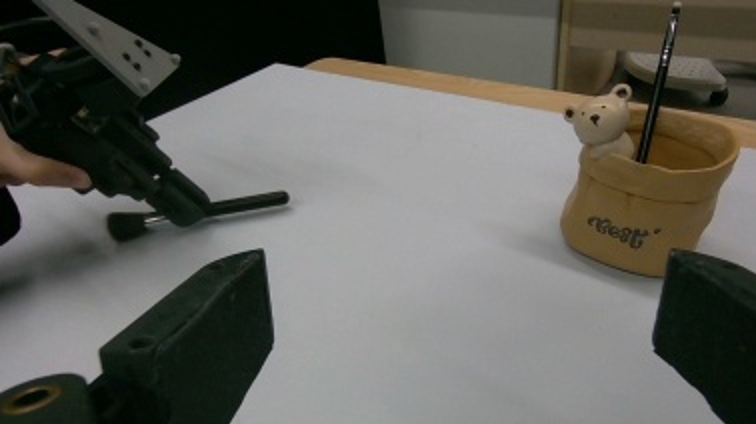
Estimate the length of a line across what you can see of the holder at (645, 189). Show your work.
Actual span ≈ 9.7 cm
Edges: (599, 261), (659, 111)
Span in pixels = √((659 - 599)² + (261 - 111)²) = 162 px
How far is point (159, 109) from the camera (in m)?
1.092
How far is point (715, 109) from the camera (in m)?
1.610
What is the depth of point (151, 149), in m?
0.324
